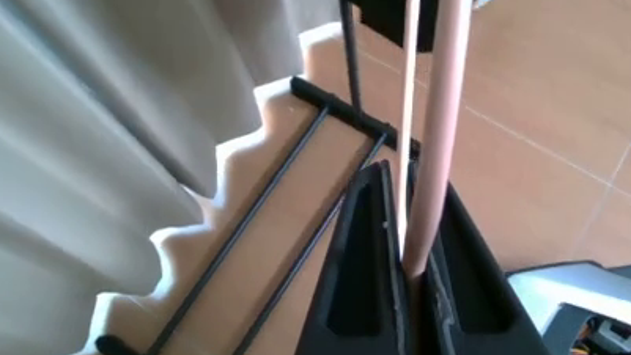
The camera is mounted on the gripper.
(1) distance from camera to the spot at pixel <616, 272>? In metres, please.
Solution: 0.837
(2) What distance separates the spot at pixel <516, 153> from the camera? In metres, please.
Solution: 1.178
(3) Length of the straight line joining the spot at pixel <598, 79> and the spot at pixel <570, 231>? In metres, please.
Solution: 0.412
(4) Let me know the depth of the spot at pixel <570, 231>. In metres, please.
Solution: 1.086
(5) Find the distance between the spot at pixel <161, 113> and the spot at pixel <628, 189>. In metres, please.
Solution: 1.005
(6) Camera distance of the spot at pixel <161, 113>? In metres, please.
Solution: 0.933
